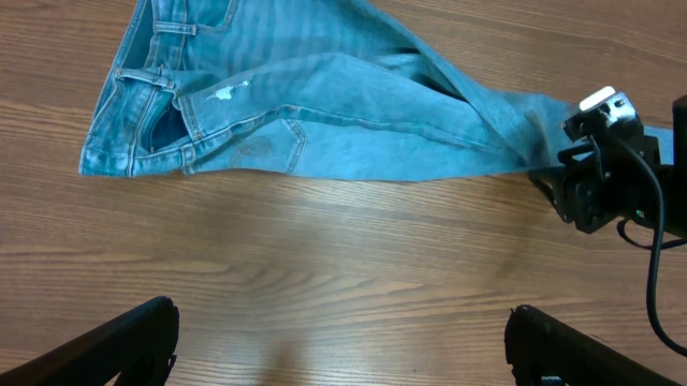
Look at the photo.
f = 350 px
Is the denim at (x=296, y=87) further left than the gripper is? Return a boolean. True
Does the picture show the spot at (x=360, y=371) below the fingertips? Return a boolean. True
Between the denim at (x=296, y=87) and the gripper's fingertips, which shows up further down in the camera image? The gripper's fingertips
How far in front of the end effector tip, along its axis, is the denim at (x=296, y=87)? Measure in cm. 34.7
